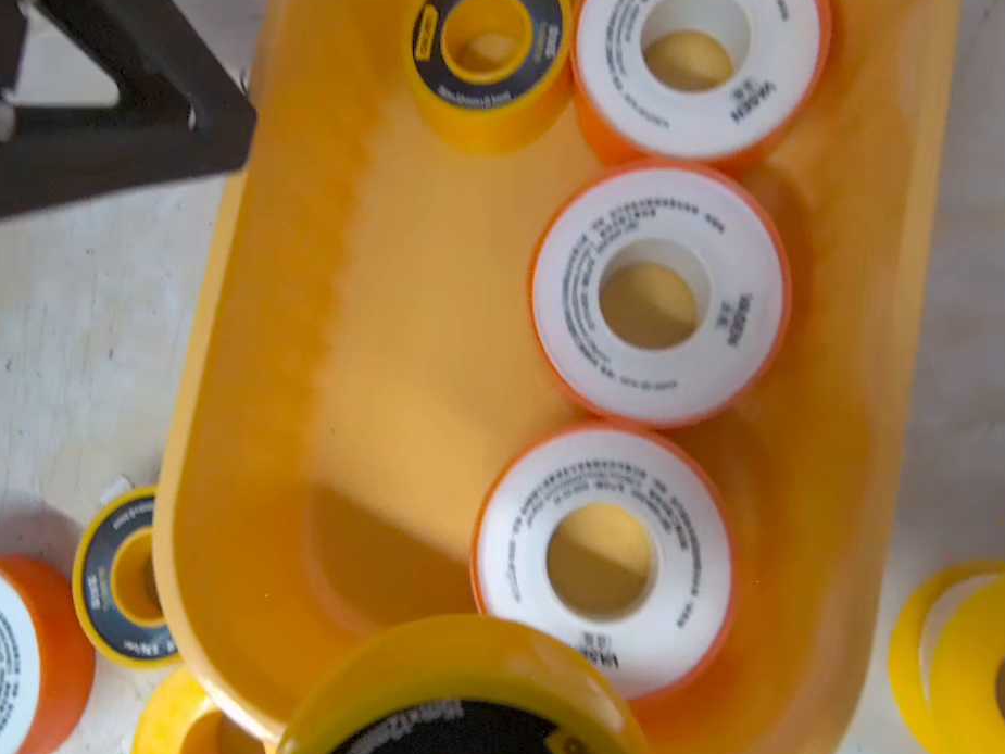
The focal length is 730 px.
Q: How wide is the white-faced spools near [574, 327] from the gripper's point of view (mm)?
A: Probably around 71 millimetres.
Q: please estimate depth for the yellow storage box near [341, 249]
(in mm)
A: It's about 244 millimetres away.
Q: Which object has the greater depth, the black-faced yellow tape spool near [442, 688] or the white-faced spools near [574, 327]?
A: I think the white-faced spools.
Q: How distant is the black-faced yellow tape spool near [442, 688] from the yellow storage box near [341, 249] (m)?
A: It comes to 0.189 metres.
